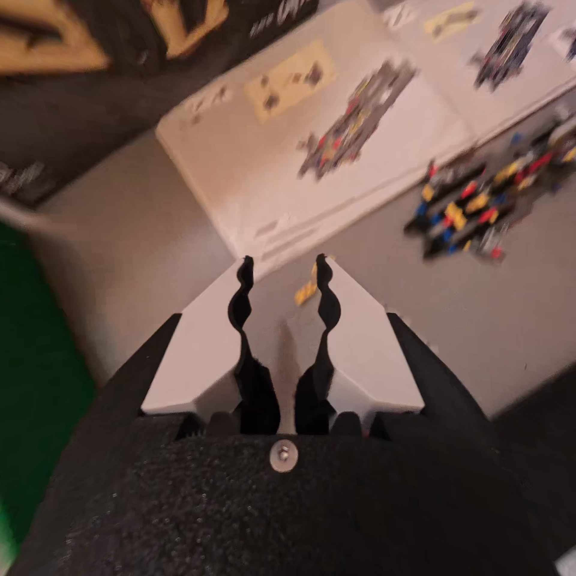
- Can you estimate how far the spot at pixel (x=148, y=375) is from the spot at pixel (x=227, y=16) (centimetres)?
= 30.8
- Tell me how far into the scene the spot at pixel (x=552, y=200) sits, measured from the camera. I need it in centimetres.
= 24.9
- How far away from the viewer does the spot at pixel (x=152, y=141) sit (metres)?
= 0.244
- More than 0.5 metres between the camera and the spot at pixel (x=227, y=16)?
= no
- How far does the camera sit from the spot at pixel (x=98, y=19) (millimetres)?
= 165
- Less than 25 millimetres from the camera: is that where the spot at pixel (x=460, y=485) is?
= no
